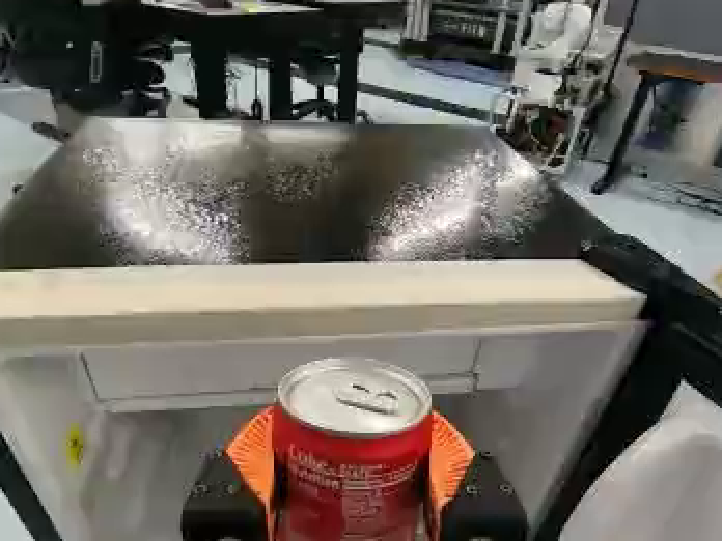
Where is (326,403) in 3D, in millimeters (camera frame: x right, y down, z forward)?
(-12, 47, 169)

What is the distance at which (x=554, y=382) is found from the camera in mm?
416

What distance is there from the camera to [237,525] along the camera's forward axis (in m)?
0.12

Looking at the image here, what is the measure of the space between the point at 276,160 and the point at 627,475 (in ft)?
1.30

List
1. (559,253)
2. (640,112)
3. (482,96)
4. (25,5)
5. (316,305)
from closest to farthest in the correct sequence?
(316,305) → (559,253) → (25,5) → (640,112) → (482,96)

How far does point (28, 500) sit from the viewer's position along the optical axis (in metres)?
0.33

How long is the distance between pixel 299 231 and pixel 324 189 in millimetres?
85

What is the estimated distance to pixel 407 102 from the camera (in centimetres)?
427.6

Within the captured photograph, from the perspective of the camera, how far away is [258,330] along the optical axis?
289 millimetres

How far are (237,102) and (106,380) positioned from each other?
376.0 cm

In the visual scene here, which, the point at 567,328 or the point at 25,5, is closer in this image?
the point at 567,328

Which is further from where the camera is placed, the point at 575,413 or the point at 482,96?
the point at 482,96

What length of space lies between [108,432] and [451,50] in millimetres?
6123

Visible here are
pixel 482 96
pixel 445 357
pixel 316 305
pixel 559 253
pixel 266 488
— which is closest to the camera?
pixel 266 488

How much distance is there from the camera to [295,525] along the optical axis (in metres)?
0.17

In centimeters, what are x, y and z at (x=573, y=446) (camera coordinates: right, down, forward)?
(17.8, 14.7, 39.9)

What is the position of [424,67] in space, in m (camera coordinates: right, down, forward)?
(0.645, -2.048, 5.515)

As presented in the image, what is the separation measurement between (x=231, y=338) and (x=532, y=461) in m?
0.32

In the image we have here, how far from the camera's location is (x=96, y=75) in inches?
72.63

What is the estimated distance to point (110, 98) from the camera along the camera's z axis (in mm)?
2005

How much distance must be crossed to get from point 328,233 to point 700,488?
296mm

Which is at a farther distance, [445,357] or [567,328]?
[445,357]

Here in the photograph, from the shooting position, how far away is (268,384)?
0.41 m
